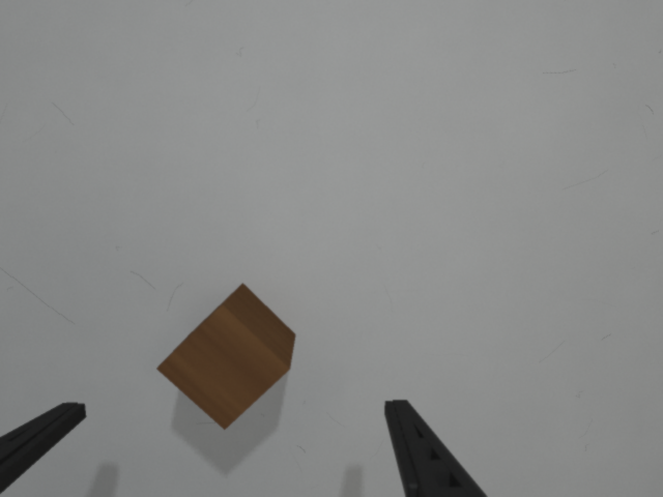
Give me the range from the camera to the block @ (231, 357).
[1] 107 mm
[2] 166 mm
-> 1
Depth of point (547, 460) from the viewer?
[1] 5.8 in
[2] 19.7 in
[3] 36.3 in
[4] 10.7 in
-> 1
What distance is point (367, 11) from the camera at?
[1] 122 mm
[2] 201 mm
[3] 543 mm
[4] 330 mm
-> 1
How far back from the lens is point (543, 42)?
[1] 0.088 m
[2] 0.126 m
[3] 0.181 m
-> 2
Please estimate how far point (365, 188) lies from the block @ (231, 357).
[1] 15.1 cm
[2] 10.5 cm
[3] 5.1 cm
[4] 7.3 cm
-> 4
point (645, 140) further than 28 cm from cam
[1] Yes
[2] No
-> 2
